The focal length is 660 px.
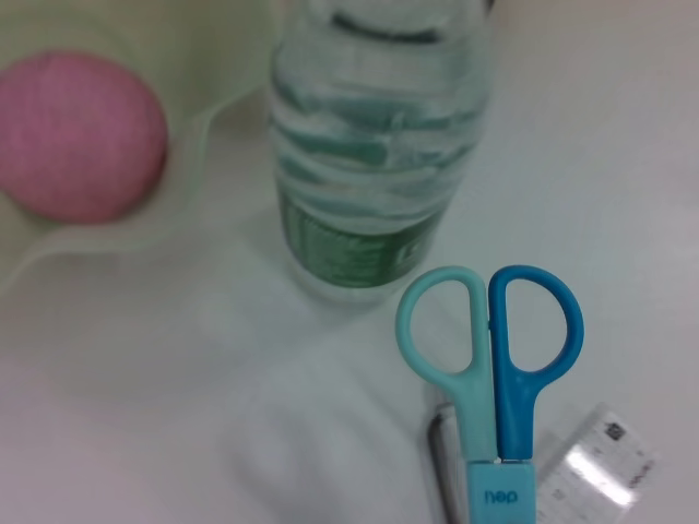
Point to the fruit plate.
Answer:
(218,98)

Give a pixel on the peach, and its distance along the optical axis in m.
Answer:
(76, 137), 0.235 m

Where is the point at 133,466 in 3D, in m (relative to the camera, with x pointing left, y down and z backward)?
(0.077, 0.075, -0.250)

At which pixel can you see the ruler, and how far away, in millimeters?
(596, 465), 254 millimeters

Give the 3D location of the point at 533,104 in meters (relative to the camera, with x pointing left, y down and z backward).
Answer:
(-0.088, -0.074, -0.307)

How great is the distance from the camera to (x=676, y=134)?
0.997ft

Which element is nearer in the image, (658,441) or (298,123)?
(298,123)

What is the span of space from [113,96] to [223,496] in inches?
5.94

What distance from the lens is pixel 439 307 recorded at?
0.896 ft

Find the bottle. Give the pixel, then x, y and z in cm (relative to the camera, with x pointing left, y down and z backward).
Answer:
[371,174], at (-0.8, -2.3, -16.8)

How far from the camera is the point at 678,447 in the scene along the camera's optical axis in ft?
0.845

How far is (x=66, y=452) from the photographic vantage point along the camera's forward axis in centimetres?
25.1

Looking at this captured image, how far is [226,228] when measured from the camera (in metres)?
0.282

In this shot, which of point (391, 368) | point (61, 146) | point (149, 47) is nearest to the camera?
point (61, 146)

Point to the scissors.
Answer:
[492,360]

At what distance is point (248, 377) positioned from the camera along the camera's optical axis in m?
0.262

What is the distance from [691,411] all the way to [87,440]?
23.2 centimetres

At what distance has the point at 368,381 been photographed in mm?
262

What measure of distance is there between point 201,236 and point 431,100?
6.11 inches

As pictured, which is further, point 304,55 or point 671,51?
point 671,51

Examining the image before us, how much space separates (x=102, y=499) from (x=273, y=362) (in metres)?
0.079

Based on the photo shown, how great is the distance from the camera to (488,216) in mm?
288
